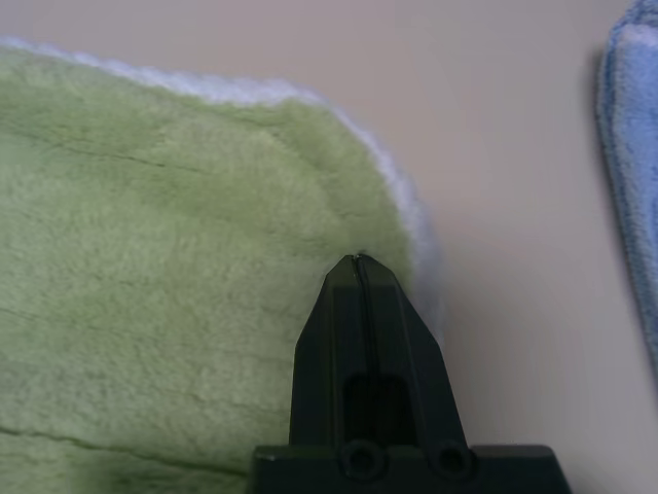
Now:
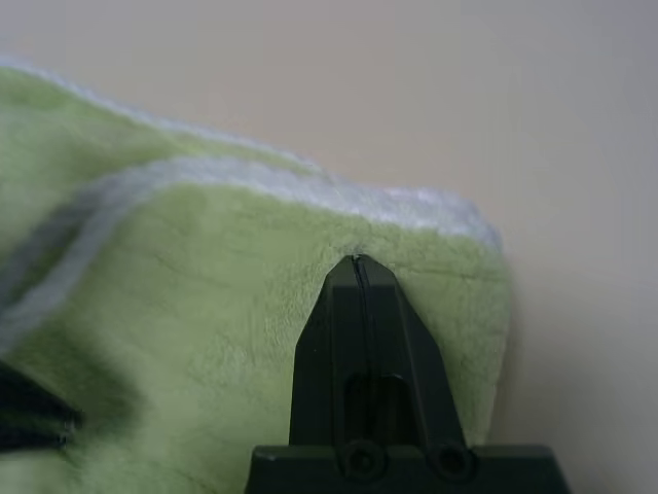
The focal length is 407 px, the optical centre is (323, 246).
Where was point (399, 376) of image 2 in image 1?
on the gripper
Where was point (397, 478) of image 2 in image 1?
on the gripper
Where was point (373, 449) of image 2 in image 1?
on the gripper
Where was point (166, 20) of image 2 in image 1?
out of view
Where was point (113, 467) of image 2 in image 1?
out of view
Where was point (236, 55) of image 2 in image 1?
out of view
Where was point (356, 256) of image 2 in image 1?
moved
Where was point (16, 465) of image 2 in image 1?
out of view
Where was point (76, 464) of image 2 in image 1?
out of view
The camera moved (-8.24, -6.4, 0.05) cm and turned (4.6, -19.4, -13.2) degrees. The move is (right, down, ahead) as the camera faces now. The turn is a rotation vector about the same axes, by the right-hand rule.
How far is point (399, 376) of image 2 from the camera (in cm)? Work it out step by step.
Match in image 1: it moves with the camera, so can't triangulate
Depth: about 8.1 cm
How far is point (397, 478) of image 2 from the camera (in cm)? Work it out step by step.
Match in image 1: it moves with the camera, so can't triangulate
Depth: about 6.0 cm
